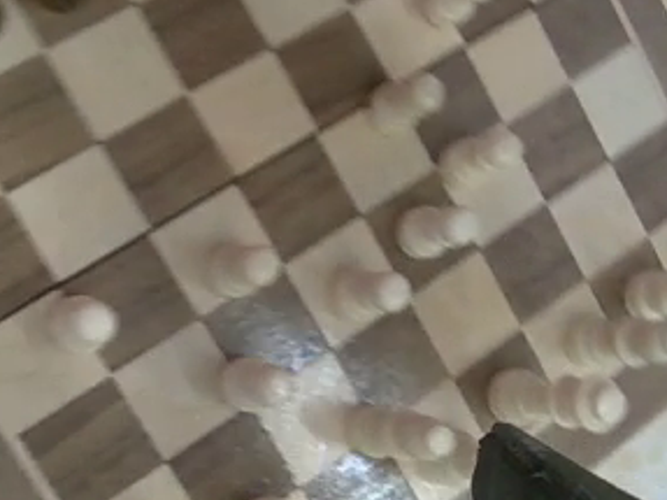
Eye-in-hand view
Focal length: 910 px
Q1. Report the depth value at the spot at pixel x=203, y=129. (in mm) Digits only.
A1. 269

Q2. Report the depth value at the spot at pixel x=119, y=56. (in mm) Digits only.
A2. 261

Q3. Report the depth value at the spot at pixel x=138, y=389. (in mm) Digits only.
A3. 252

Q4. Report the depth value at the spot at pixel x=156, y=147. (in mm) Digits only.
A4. 262

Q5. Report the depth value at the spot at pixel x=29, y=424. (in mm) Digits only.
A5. 238

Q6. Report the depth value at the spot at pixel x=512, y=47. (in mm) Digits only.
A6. 316

